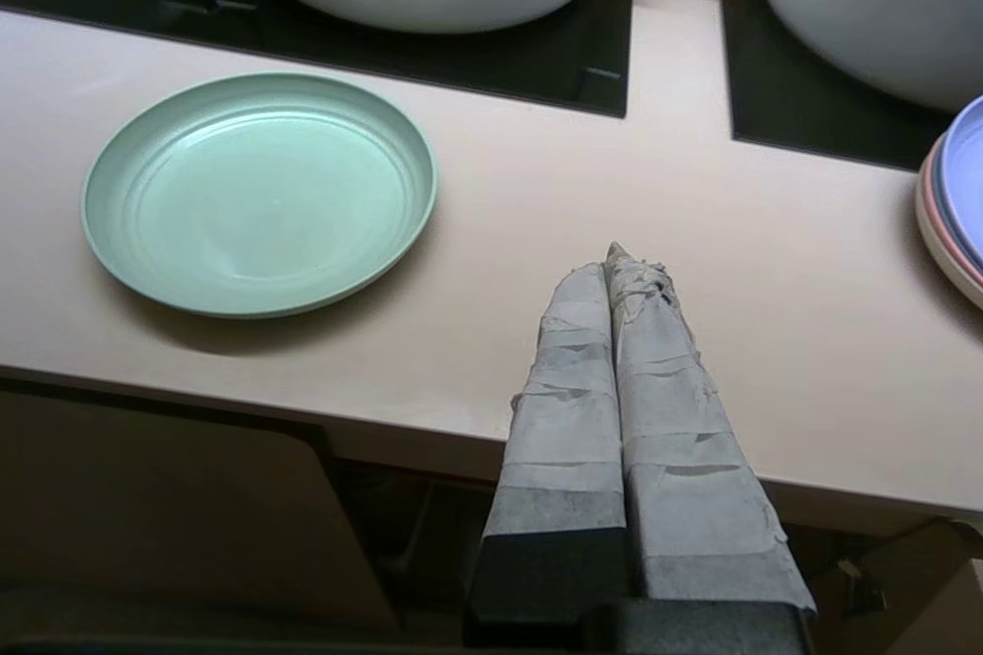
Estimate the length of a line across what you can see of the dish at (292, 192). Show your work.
Physical span ≈ 19.2 cm
Opposite edges: (81, 217), (438, 175)
Span in pixels = sqrt((438 - 81)^2 + (217 - 175)^2) = 359 px
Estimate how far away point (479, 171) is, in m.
0.428
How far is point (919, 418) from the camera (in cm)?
36.8
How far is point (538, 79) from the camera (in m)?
0.484
